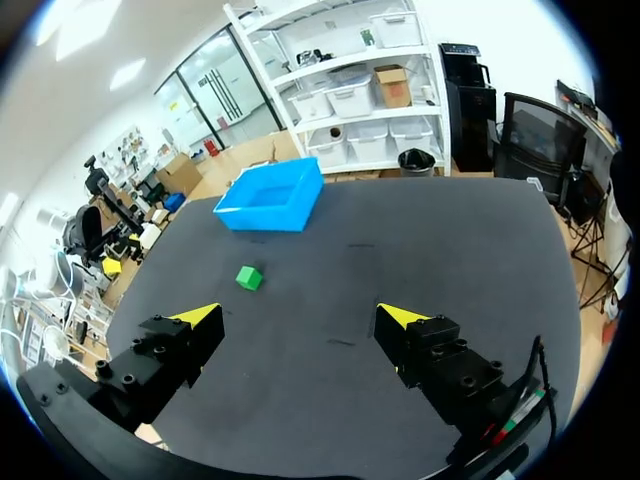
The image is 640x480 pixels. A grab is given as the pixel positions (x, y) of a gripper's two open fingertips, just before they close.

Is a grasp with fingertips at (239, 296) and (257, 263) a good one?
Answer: Yes

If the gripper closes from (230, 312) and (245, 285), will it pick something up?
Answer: No

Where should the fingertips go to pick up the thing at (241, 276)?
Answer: [[237, 292], [267, 270]]

